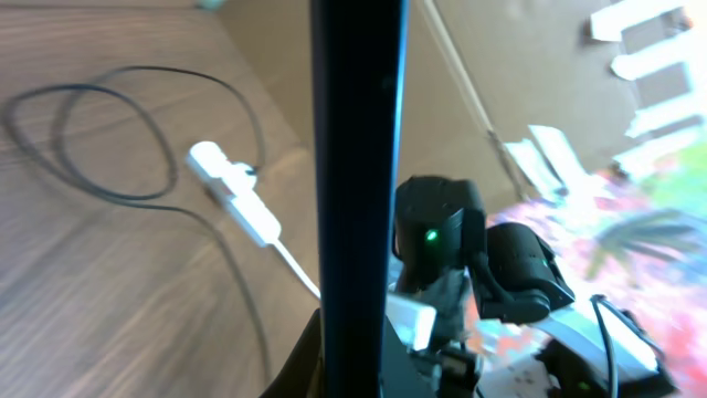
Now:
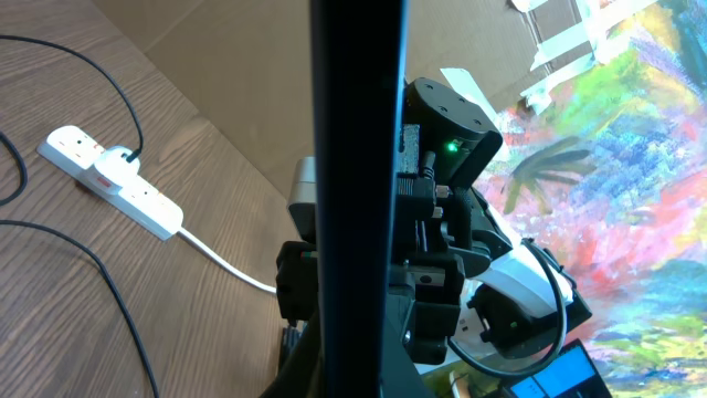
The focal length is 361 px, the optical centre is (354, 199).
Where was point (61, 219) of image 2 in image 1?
[192, 215]
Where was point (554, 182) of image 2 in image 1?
[646, 256]
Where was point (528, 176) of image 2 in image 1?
[615, 244]
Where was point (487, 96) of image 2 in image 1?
[579, 156]
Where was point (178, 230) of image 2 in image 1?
[271, 242]
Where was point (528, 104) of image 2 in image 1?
[620, 169]
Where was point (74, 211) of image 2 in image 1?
[201, 211]
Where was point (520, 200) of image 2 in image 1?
[604, 269]
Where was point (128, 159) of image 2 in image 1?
[249, 173]
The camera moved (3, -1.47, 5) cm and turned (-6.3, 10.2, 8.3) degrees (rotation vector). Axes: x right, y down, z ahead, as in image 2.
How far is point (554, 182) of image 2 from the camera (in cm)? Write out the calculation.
In image 1: (646, 256)
Lens distortion: small
Without the rotation = (646, 256) rotated by (6.3, -10.2, -8.3) degrees = (553, 178)
Parallax in y = 178 - 182 = -4 px, too small to triangulate
Estimated depth ~ 105.5 cm
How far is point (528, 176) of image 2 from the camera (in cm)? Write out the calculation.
In image 1: (615, 244)
Lens distortion: small
Without the rotation = (615, 244) rotated by (6.3, -10.2, -8.3) degrees = (528, 172)
Parallax in y = 172 - 176 = -4 px, too small to triangulate
Estimated depth ~ 103.7 cm
